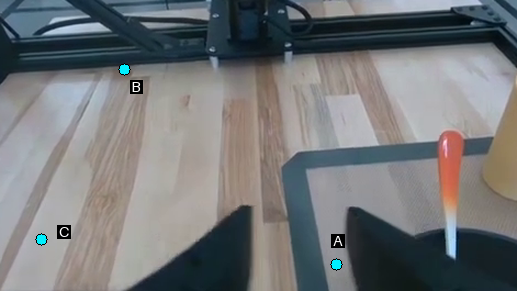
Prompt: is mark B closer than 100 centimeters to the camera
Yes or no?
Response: yes

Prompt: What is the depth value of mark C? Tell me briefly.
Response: Approximately 33 centimeters.

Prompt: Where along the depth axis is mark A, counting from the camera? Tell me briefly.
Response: Depth: 29 centimeters.

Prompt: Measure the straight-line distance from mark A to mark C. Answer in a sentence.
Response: I'd say 27 centimeters.

